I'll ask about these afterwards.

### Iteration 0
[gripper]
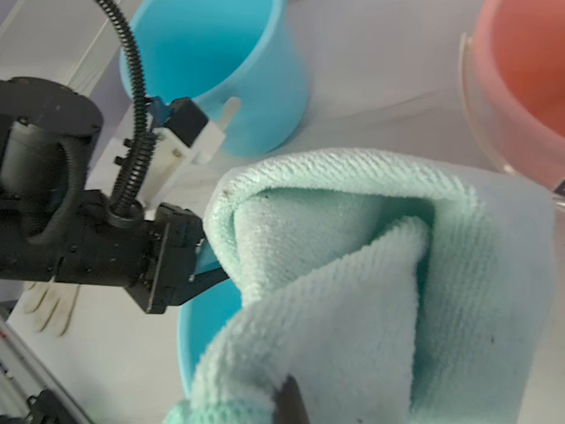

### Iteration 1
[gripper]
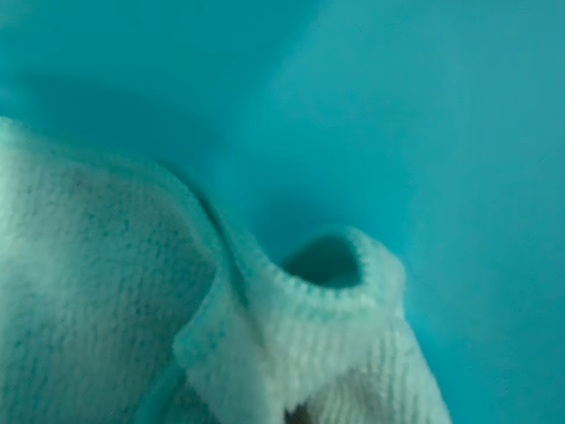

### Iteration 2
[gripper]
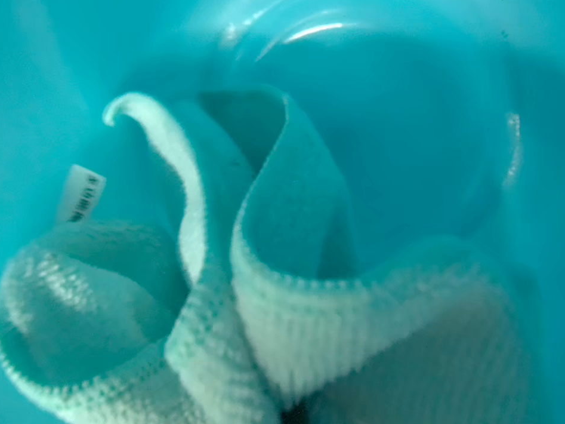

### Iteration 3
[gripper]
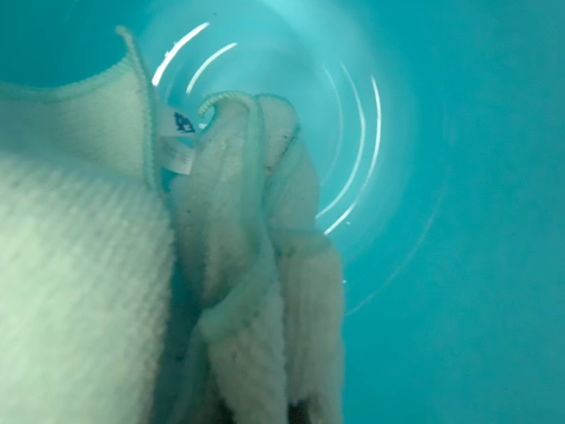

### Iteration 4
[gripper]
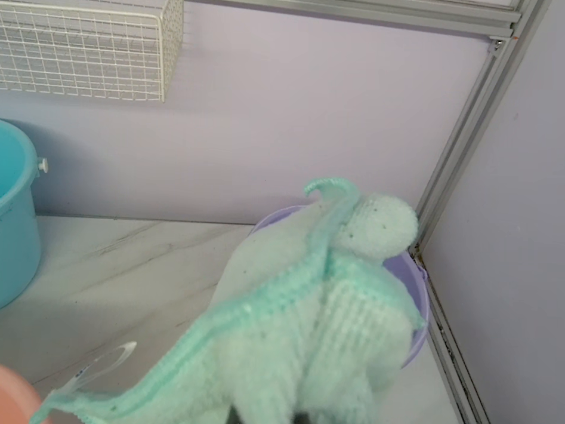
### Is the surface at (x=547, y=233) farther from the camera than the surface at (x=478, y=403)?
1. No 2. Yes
1. No

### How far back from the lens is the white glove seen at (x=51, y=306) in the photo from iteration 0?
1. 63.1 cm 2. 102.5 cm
1. 63.1 cm

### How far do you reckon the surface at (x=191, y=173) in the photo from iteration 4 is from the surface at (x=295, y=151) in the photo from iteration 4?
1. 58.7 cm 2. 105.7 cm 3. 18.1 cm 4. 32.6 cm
3. 18.1 cm

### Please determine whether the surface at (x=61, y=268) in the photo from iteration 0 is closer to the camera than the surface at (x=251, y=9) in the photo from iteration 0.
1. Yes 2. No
1. Yes

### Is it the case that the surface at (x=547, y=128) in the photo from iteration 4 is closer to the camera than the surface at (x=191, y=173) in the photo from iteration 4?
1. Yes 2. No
1. Yes

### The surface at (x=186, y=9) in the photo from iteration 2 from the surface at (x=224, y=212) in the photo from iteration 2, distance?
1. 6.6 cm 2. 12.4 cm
1. 6.6 cm

